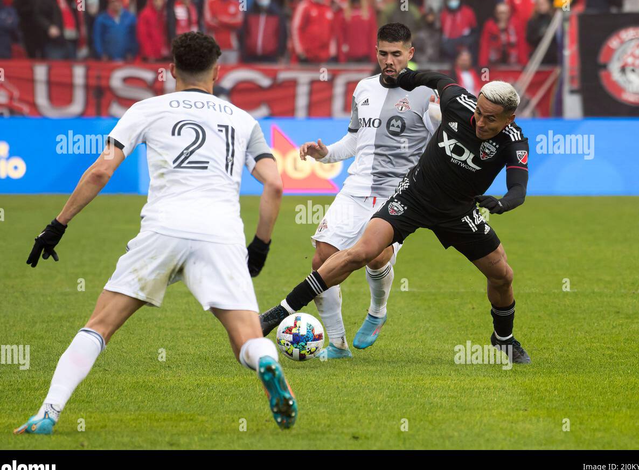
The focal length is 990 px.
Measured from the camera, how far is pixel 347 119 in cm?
1784

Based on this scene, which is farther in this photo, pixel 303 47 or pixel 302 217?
pixel 303 47

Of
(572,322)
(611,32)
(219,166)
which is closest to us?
(219,166)

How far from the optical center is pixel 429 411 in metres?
5.62

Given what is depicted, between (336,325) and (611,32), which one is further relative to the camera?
(611,32)

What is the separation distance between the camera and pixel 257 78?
809 inches

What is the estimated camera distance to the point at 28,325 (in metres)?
8.38

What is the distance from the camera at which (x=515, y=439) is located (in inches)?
198

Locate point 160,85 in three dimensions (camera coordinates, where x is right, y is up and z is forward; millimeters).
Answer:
(-3240, 3031, 20267)

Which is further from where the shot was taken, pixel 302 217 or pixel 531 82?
pixel 531 82

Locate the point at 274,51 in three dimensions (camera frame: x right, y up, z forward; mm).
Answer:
(-953, 3886, 21089)

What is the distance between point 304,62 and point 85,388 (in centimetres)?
1571

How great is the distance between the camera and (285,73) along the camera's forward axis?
67.5 feet

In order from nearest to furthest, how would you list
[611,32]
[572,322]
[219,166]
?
[219,166], [572,322], [611,32]

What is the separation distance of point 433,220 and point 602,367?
1565 millimetres

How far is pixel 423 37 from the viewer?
69.8 ft

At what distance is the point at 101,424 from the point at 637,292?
644 centimetres

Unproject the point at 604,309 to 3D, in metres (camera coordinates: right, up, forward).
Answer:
(2.64, -0.69, 9.19)

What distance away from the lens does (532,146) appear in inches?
696

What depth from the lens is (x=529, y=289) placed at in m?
10.3

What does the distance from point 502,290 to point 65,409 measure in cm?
308

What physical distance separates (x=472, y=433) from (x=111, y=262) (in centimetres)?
749

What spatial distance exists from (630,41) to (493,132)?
15472 millimetres
